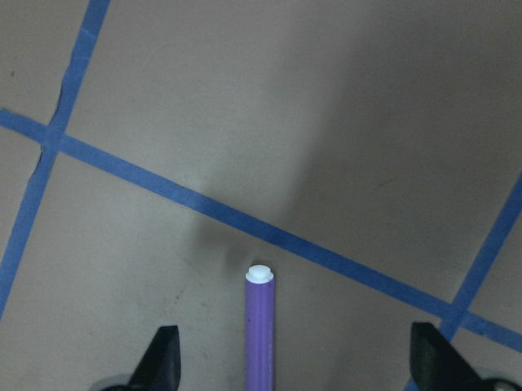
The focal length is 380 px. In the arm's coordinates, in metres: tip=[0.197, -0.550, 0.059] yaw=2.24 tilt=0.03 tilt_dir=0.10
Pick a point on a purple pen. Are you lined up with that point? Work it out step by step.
Purple pen: pixel (261, 334)
Going straight down, the gripper lands at: (287, 285)
Gap right in the picture ~ -0.014 m
Gap up in the picture ~ -0.023 m
Picture right, in the arm's axes = (cos(yaw), sin(yaw)) = (cos(2.24), sin(2.24)) = (-0.620, 0.784)
Picture up, in the arm's axes = (-sin(yaw), cos(yaw)) = (-0.784, -0.620)
Move = gap right * picture right + gap up * picture up = -0.014 * (-0.620, 0.784) + (-0.023) * (-0.784, -0.620) = (0.027, 0.003) m
New position = tip + move = (0.197, -0.550) + (0.027, 0.003) = (0.224, -0.547) m
Distance to move = sqrt(0.027**2 + 0.003**2) = 0.027 m
Lined up (within 0.02 m)? 0.027 >= 0.02, so no
